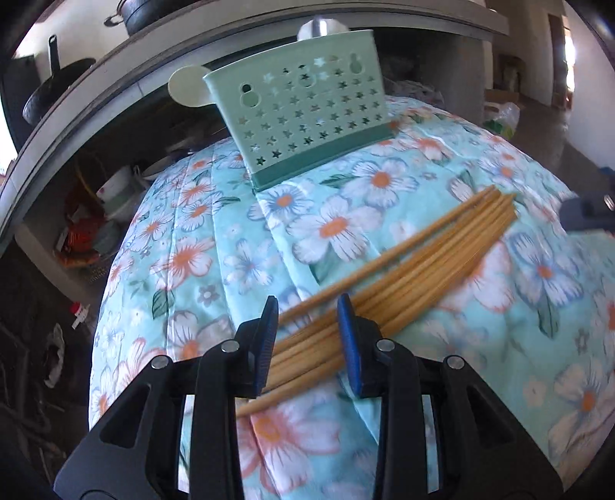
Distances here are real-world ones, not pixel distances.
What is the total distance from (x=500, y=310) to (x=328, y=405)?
0.103 meters

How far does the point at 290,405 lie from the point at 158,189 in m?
0.378

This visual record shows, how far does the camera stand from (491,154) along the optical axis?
0.208 meters

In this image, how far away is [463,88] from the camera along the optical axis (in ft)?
1.492

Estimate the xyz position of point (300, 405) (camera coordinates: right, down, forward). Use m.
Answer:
(-0.004, 0.075, 0.092)

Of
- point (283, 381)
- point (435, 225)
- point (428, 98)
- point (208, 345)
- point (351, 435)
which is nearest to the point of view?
point (351, 435)

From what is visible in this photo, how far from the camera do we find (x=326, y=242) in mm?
164

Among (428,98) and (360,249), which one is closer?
(360,249)

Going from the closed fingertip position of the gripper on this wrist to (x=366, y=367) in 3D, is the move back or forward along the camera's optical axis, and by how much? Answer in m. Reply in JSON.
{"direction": "back", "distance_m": 0.060}

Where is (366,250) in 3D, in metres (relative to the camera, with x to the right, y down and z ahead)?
(0.037, 0.004, 0.151)

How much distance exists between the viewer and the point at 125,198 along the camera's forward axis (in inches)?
21.89

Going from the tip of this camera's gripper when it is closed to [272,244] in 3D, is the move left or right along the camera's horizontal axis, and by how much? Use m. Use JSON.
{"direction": "left", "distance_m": 0.028}

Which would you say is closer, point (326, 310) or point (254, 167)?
point (326, 310)

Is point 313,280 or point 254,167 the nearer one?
point 313,280

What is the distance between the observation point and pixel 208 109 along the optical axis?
0.676m

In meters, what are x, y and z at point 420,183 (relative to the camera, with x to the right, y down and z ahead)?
(0.095, -0.052, 0.180)

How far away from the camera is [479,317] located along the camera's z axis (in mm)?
97

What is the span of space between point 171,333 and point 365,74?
299mm

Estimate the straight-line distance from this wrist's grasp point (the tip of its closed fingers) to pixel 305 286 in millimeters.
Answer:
17

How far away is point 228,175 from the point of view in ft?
0.938

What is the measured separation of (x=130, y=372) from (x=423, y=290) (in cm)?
20.4

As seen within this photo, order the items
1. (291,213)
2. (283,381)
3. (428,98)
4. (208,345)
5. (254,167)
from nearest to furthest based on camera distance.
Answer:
(283,381)
(208,345)
(291,213)
(254,167)
(428,98)

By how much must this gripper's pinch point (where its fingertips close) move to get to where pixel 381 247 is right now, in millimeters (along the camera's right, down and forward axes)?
(48, -33, 19)

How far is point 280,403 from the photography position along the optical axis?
9.3 cm

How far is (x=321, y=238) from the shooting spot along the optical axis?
16.8 centimetres

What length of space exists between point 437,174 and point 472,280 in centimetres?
11.3

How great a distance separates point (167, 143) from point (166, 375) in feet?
2.847
